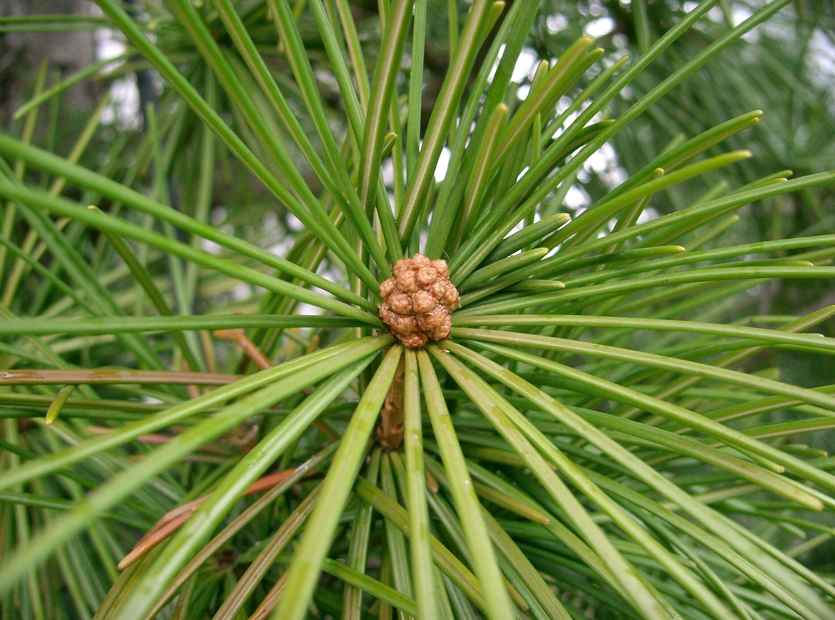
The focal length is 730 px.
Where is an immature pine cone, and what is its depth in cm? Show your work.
Location: (418, 300)
Edge pixels: (413, 348), (422, 254)
Size in pixels = sqrt((422 - 413)^2 + (348 - 254)^2) = 94 px
Physical size: about 1.7 cm
Distance from the camera = focal length * physical size / size in pixels = 730 * 1.7 / 94 = 13.2 cm
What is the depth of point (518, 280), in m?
0.14
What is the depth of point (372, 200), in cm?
13.1
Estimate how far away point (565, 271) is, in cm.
13.7
